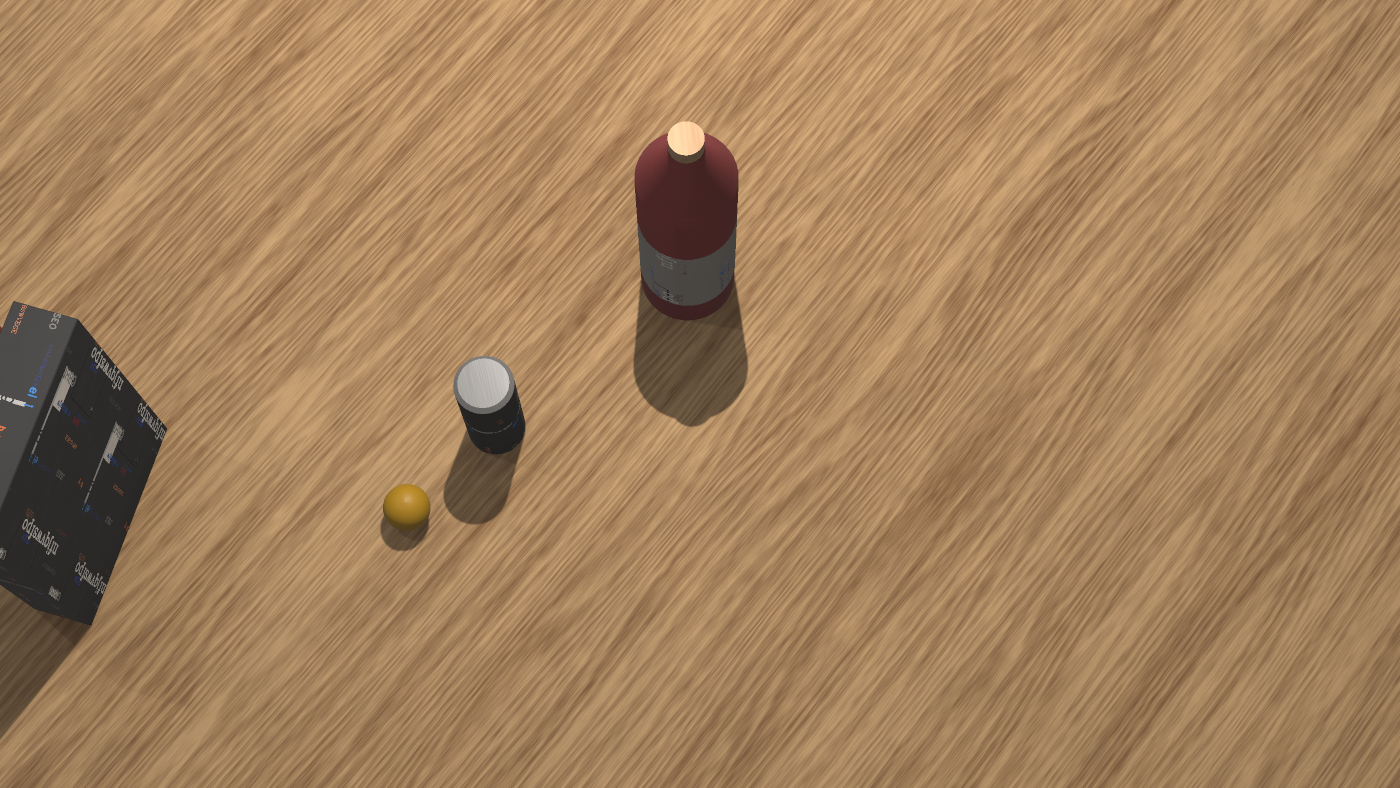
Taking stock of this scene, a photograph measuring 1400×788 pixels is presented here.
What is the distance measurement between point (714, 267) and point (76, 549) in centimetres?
60.2

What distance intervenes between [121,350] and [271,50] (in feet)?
1.094

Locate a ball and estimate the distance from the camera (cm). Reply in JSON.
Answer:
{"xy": [406, 507], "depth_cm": 189.8}

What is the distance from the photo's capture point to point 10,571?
171.6cm

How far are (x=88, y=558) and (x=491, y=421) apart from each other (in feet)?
1.215

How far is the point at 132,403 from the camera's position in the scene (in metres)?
1.854

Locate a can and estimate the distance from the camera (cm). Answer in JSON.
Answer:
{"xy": [489, 404], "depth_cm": 183.1}

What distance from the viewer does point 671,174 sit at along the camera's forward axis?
1.742 m

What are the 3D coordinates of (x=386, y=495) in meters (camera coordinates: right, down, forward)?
(-0.282, 0.091, 1.915)

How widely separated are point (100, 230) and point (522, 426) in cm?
45.8

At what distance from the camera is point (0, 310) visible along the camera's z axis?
2.000 m

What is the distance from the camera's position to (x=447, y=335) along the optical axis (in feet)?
6.537

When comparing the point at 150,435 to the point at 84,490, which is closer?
the point at 84,490

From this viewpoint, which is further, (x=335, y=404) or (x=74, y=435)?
(x=335, y=404)

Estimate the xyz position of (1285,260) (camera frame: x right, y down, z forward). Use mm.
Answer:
(555, -127, 2017)

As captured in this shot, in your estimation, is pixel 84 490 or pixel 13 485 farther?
pixel 84 490

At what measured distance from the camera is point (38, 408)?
165.7 cm

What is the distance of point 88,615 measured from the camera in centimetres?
189.2

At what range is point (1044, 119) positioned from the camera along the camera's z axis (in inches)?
81.15
